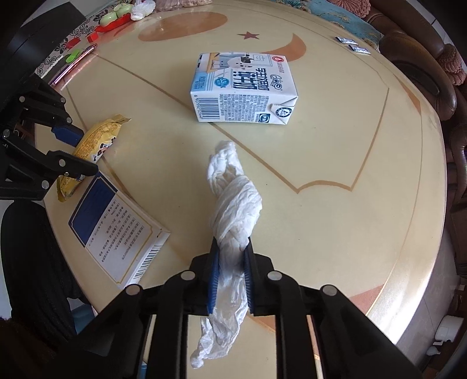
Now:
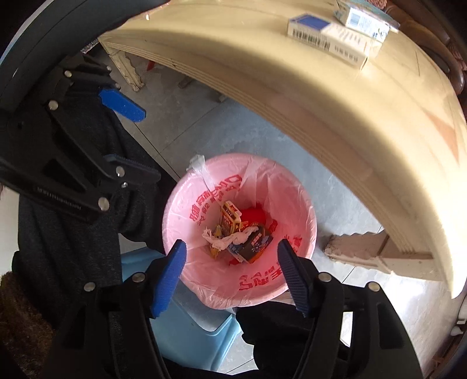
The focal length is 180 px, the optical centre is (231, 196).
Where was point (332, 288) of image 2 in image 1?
on the gripper
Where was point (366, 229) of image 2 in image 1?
hidden
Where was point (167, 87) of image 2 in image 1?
hidden
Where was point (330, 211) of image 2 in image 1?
hidden
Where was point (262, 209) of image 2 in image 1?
hidden
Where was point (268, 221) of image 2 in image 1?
hidden
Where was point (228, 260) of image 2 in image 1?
hidden
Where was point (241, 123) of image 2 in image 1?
hidden
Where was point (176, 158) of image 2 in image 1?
hidden
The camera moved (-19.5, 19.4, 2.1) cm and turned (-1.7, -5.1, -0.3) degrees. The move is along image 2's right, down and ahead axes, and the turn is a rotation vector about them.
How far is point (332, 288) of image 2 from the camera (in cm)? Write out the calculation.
Same point in image 1: it moves with the camera, so can't triangulate
Depth ~ 6.2 cm
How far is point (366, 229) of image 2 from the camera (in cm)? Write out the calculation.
Same point in image 1: hidden, so can't triangulate
Depth ~ 49.6 cm
